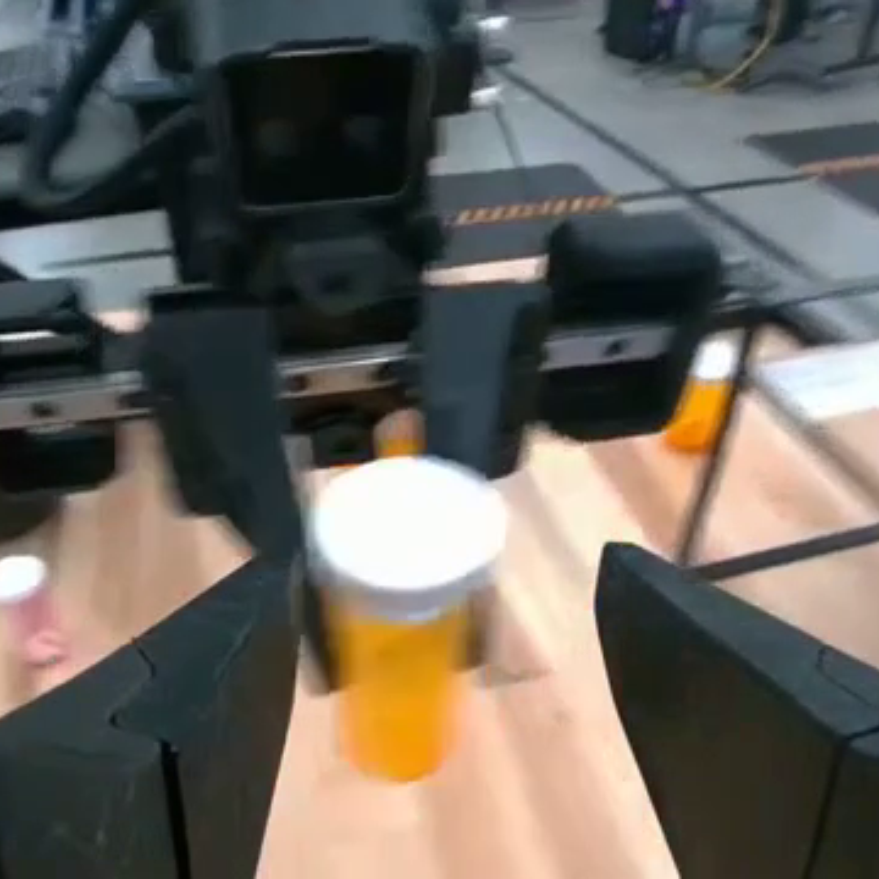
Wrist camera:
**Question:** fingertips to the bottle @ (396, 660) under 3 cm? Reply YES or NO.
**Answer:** YES

